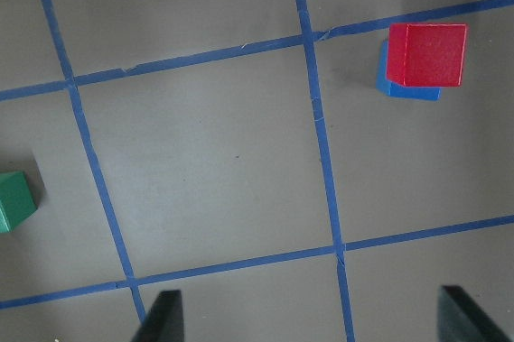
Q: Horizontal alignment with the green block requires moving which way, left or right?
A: left
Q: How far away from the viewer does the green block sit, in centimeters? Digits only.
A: 42.4
